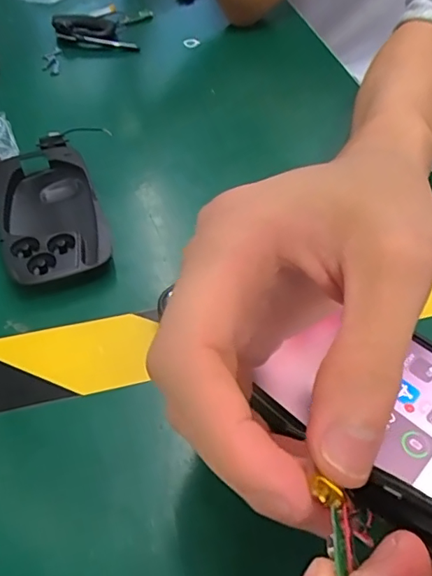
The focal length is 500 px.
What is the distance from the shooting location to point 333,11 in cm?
58.4

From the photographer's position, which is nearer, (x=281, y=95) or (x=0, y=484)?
(x=0, y=484)

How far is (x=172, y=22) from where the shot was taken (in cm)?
49.2

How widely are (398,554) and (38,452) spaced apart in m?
0.146

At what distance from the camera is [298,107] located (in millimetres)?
584

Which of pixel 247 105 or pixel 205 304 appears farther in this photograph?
pixel 247 105

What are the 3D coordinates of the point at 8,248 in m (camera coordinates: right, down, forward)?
(-0.107, -0.020, 0.257)

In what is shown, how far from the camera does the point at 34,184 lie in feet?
0.997

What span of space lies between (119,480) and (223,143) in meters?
0.461

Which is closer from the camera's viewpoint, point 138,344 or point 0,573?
point 0,573

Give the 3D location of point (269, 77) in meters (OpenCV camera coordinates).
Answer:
(0.058, -0.227, 0.530)

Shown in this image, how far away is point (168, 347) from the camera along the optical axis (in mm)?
123

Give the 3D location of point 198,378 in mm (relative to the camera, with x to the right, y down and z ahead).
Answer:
(-4, 21, 120)

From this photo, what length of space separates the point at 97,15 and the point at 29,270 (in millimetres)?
320

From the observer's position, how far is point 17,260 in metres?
0.253

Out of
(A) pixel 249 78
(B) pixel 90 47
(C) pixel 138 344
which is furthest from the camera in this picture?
(A) pixel 249 78

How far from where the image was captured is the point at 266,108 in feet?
1.861

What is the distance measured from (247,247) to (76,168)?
0.663ft

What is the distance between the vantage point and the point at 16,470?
0.204m

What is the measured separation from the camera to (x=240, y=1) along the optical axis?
414mm

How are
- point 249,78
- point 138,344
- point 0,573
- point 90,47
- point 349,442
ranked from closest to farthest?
point 349,442 → point 0,573 → point 138,344 → point 90,47 → point 249,78

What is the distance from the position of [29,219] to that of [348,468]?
0.223 metres

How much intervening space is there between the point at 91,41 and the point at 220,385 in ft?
1.324
